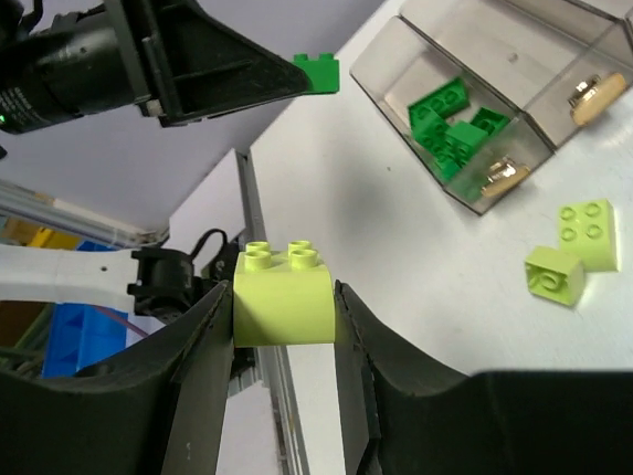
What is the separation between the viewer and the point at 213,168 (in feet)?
2.65

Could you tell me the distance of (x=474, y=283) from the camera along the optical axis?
0.37m

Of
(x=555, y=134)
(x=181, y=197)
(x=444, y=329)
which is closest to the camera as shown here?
(x=555, y=134)

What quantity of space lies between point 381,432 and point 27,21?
317 mm

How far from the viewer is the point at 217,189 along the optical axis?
30.20 inches

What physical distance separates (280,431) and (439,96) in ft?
1.32

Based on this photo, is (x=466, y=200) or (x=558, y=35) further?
(x=558, y=35)

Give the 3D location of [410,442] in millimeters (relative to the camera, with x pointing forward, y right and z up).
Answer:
(54, 12, -26)

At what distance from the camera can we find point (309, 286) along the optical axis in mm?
138

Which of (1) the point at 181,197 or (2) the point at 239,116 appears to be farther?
(1) the point at 181,197

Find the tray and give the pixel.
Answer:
(438, 39)

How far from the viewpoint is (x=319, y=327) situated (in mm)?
135

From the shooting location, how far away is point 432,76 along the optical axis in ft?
1.60

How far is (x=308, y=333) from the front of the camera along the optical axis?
13.6 centimetres

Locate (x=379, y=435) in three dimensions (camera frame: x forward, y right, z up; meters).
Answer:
(0.063, 0.009, -0.029)

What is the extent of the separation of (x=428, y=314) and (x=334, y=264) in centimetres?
14.1

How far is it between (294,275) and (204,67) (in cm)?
17.4

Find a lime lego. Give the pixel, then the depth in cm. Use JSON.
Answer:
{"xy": [283, 295], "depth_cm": 13.5}

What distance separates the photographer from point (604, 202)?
0.993 ft
